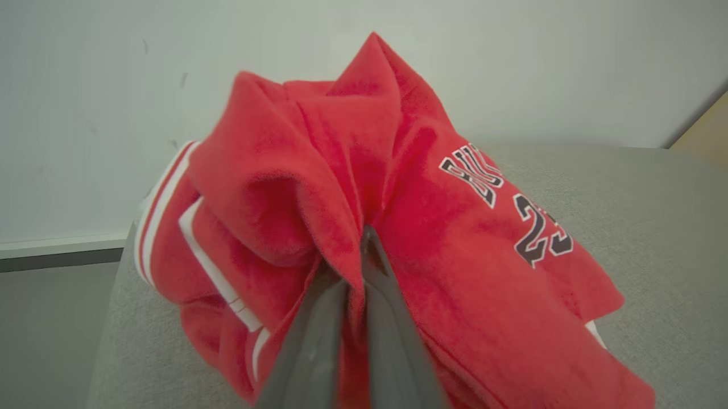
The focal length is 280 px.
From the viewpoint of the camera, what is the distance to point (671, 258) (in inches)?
9.25

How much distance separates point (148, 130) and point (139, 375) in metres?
0.354

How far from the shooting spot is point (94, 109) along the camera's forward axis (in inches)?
12.91

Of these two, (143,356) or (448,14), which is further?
(448,14)

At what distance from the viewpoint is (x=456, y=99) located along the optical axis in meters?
0.437

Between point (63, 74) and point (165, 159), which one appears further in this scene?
point (165, 159)

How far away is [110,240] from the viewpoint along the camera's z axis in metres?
0.472

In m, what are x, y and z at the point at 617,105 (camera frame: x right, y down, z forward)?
(0.491, -0.239, 0.509)

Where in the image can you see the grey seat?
(654,227)

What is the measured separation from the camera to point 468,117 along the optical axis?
1.537 ft

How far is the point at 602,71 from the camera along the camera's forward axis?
1.475 ft

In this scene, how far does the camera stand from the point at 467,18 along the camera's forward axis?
1.153ft

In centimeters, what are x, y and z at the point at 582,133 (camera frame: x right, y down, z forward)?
(44.5, -19.5, 54.6)

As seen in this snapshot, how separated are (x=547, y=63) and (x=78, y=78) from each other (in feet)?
2.106

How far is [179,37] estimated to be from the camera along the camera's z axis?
29.8 centimetres

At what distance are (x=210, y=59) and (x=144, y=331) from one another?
1.040 feet

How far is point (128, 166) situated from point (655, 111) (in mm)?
977

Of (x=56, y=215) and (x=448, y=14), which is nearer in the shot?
(x=448, y=14)
